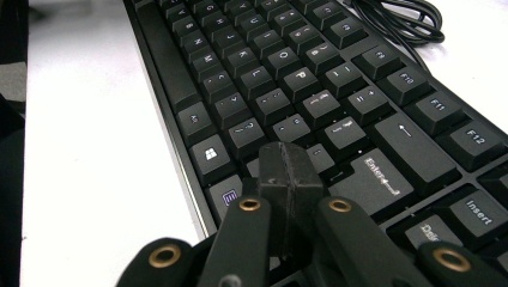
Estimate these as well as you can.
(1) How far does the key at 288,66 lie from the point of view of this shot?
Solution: Approx. 141 mm.
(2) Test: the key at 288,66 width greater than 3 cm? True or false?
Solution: False.
